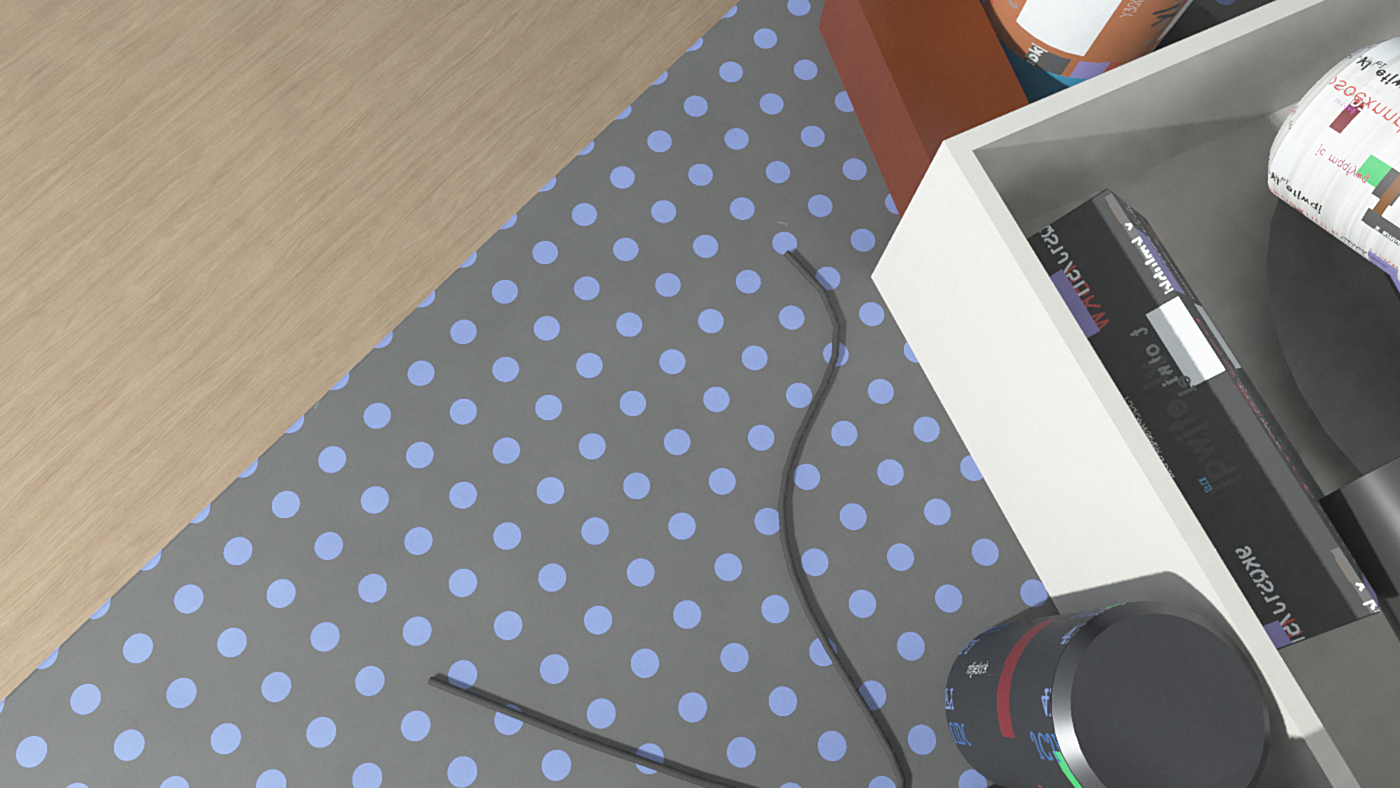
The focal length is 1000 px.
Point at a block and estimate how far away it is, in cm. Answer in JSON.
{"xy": [917, 78], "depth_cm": 43.3}
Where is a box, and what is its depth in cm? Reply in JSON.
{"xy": [1204, 420], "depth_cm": 35.4}
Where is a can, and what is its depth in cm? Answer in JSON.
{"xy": [1109, 702], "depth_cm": 29.5}
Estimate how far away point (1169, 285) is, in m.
0.359
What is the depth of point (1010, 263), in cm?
34.0
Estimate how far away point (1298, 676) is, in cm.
41.7
